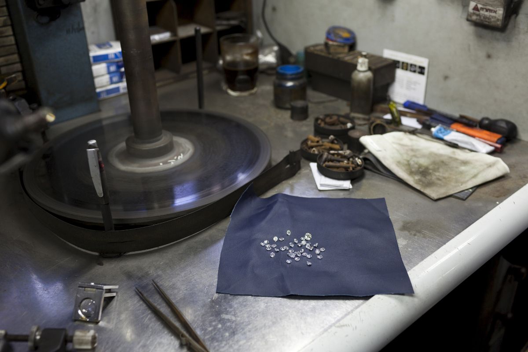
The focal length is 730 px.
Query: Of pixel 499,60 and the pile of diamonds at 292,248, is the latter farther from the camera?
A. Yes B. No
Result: B. No
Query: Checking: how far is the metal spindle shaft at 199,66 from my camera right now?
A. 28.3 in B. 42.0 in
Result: B. 42.0 in
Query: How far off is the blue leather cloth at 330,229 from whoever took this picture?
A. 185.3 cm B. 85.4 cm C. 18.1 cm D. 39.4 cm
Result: B. 85.4 cm
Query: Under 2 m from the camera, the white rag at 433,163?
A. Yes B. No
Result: A. Yes
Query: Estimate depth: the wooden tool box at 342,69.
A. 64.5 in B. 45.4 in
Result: B. 45.4 in
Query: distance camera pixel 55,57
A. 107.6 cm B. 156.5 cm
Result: A. 107.6 cm
